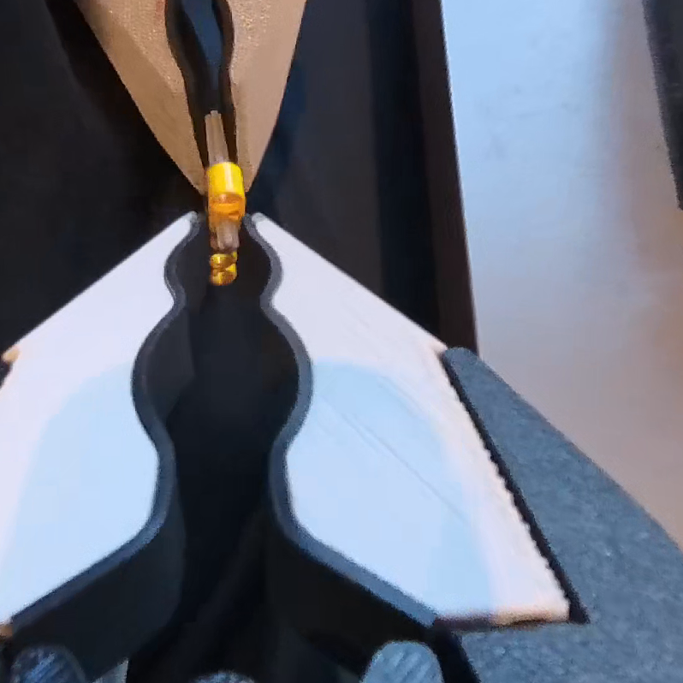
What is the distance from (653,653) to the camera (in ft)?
0.227

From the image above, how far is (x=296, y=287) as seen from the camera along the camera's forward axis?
111mm

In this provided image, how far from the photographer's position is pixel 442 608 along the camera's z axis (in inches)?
2.72

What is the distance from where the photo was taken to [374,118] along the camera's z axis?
198 mm
